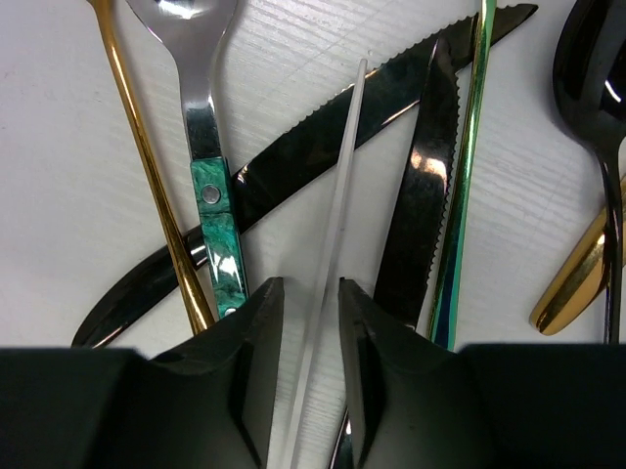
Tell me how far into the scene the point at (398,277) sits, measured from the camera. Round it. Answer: 15 centimetres.
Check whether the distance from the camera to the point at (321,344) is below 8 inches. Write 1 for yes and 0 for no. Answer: 1
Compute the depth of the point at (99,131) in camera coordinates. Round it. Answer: 14 centimetres.
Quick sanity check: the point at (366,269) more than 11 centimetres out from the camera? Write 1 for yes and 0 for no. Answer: 1
